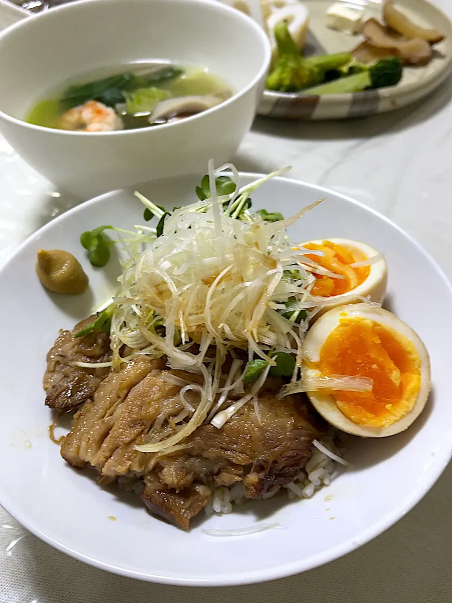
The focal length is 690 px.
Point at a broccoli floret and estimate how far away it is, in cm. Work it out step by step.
Location: (363, 78)
Opposite edges: (305, 93), (402, 68)
Span in pixels = sqrt((402 - 305)^2 + (93 - 68)^2) = 100 px
Actual span ≈ 5.6 cm
Distance = focal length * actual span / span in pixels = 690 * 5.6 / 100 = 38.6 cm
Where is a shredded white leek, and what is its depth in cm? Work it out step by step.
Location: (215, 304)
Opposite edges: (177, 448), (230, 164)
Span in pixels = sqrt((230 - 177)^2 + (448 - 164)^2) = 289 px
Actual span ≈ 10.7 cm
Distance = focal length * actual span / span in pixels = 690 * 10.7 / 289 = 25.5 cm
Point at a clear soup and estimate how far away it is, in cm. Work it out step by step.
Location: (130, 98)
Opposite edges: (29, 112), (228, 85)
Span in pixels = sqrt((228 - 29)^2 + (112 - 85)^2) = 201 px
Actual span ≈ 10.4 cm
Distance = focal length * actual span / span in pixels = 690 * 10.4 / 201 = 35.7 cm
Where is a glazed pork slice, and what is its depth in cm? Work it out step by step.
Location: (202, 450)
Opposite edges: (72, 428), (309, 452)
Span in pixels = sqrt((309 - 72)^2 + (452 - 428)^2) = 238 px
Actual span ≈ 8.4 cm
Distance = focal length * actual span / span in pixels = 690 * 8.4 / 238 = 24.4 cm
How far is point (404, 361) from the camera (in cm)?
25.0
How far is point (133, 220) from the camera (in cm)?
31.1
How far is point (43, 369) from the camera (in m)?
0.27
